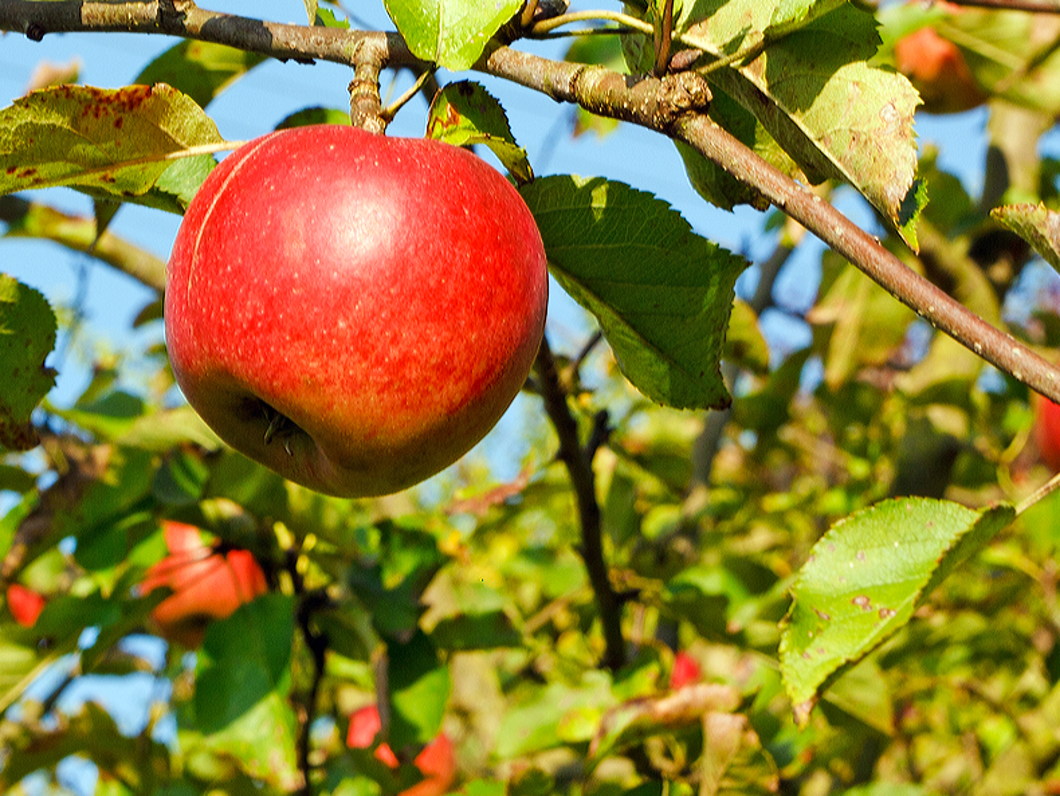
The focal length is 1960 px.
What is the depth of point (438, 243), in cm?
39.5
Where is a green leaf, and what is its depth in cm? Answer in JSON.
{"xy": [71, 148], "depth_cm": 40.4}
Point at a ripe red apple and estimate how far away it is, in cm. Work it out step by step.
Position in the image: (353, 305)
Endpoints: (167, 312), (544, 298)
Size in the image = √((544 - 167)² + (312 - 298)²) = 377 px
Actual size ≈ 7.7 cm
Distance = focal length · actual size / size in the image = 1960 · 7.7 / 377 = 40.0 cm
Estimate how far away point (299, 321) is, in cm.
39.3
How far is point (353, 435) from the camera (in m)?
0.397
